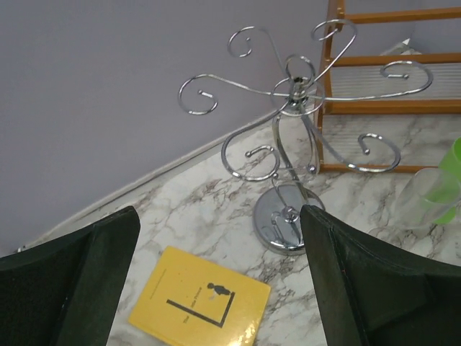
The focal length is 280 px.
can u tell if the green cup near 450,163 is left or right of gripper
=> right
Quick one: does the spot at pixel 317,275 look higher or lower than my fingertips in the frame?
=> lower
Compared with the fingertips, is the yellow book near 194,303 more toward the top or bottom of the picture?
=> bottom
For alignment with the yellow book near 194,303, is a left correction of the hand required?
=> yep
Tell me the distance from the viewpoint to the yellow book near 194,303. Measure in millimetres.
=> 490 mm
